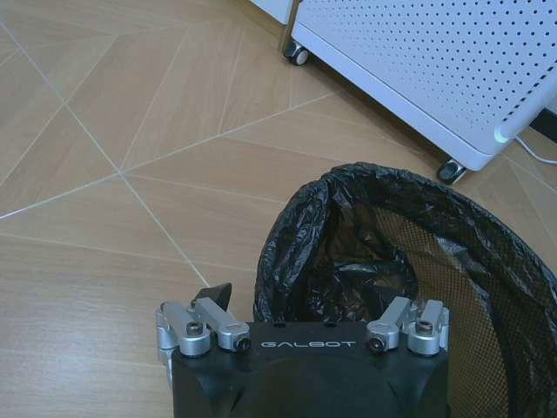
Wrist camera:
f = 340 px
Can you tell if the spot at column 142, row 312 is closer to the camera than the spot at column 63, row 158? Yes.
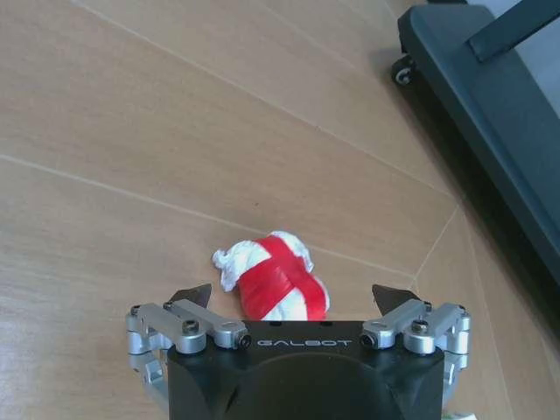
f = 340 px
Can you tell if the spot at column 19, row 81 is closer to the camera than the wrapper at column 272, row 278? No.
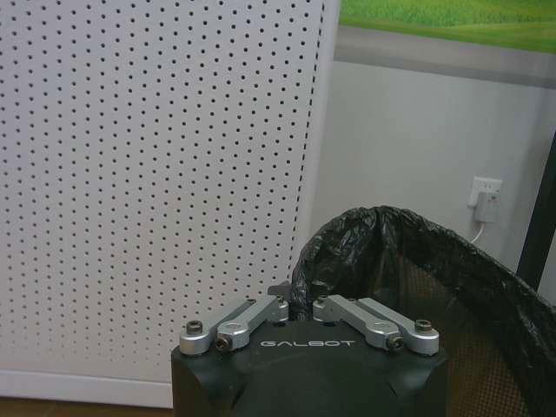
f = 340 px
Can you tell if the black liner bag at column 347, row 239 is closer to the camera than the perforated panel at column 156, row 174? Yes.
